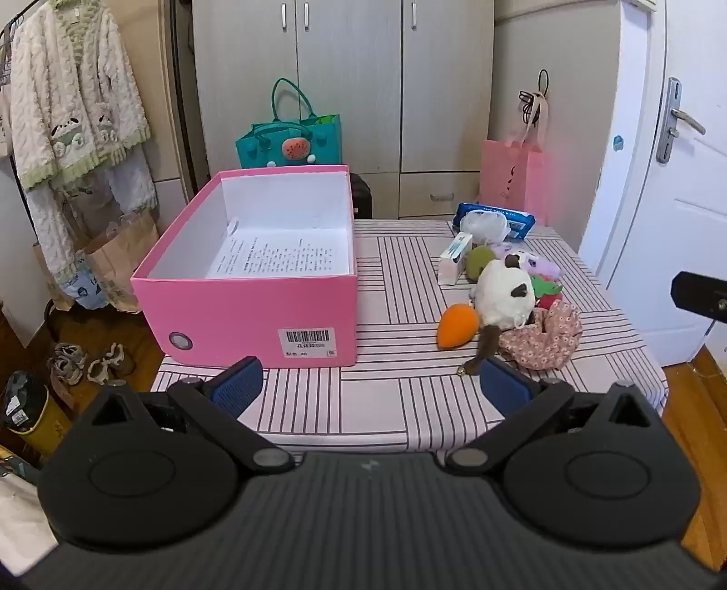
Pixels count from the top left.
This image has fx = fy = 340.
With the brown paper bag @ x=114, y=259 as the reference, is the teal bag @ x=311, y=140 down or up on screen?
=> up
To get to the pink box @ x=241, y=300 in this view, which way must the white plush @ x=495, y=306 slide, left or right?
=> left
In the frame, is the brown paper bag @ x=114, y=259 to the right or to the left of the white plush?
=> left
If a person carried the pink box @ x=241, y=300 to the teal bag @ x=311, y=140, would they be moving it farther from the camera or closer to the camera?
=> farther
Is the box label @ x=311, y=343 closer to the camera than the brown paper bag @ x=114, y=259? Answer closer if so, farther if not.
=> closer
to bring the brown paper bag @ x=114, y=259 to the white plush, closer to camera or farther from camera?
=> closer
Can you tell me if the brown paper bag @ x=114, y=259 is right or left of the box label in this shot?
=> left
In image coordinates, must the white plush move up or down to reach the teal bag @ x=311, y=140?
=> up
